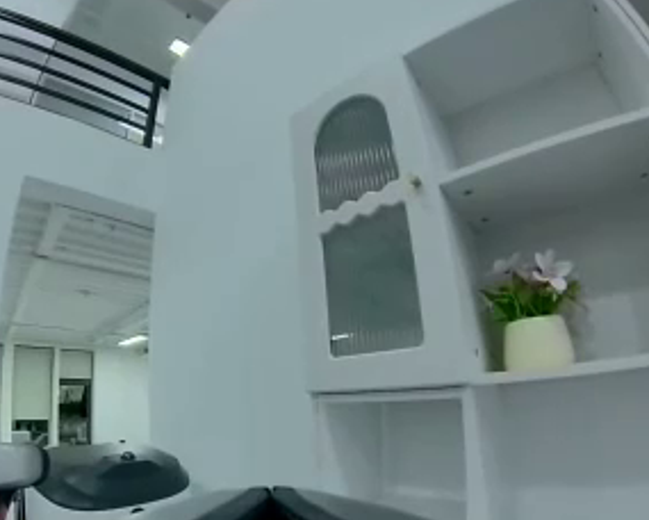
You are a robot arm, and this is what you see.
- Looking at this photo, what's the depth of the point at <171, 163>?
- ~1.960 m
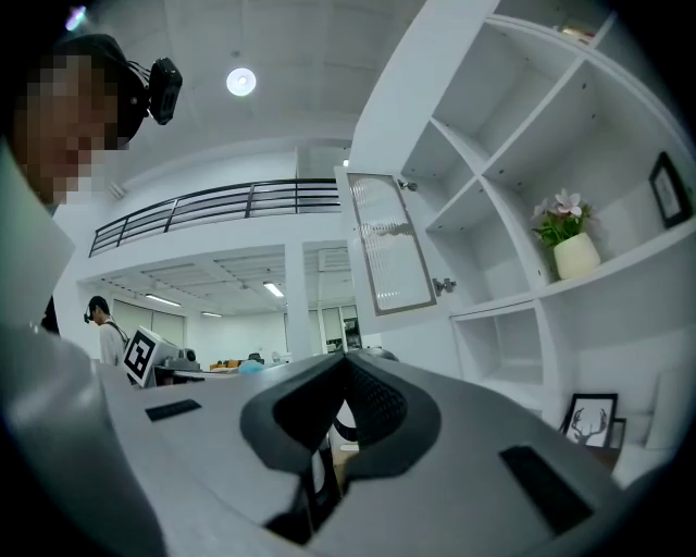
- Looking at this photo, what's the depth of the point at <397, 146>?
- ~1.008 m
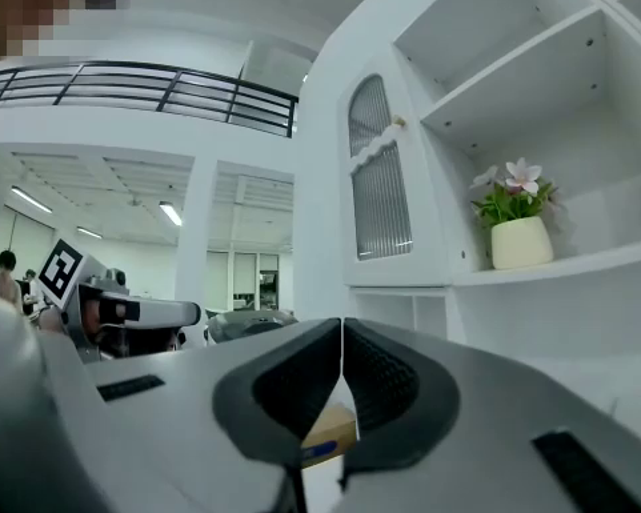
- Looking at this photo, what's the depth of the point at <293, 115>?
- ~2.226 m
